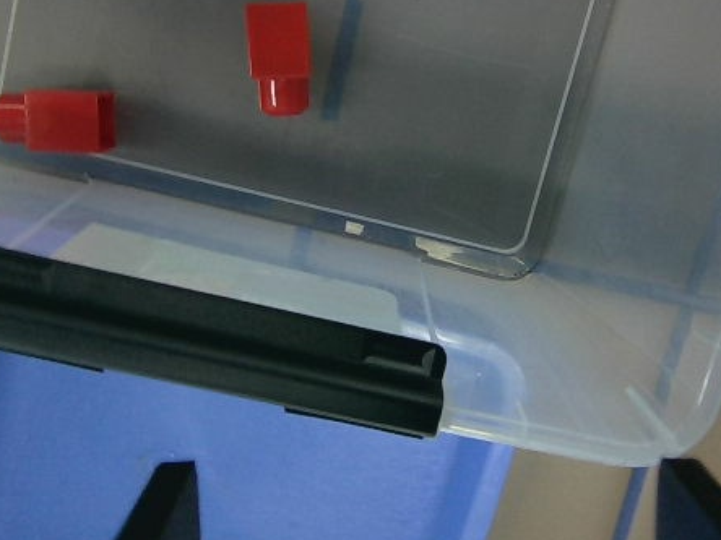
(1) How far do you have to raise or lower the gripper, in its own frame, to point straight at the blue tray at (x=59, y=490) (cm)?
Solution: You'd move 14.9 centimetres down.
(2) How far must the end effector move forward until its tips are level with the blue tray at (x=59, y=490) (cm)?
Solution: About 28.1 centimetres along the axis.
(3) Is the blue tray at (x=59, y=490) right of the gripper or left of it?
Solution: Left, as far as I can tell.
